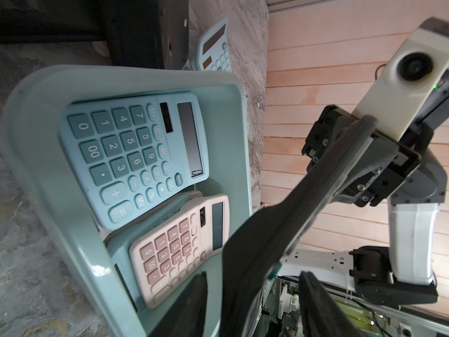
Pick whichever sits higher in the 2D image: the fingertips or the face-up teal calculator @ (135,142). The face-up teal calculator @ (135,142)
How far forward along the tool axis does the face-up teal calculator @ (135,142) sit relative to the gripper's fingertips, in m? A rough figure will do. About 0.13 metres
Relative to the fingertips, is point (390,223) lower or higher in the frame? Higher
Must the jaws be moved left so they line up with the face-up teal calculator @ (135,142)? Yes
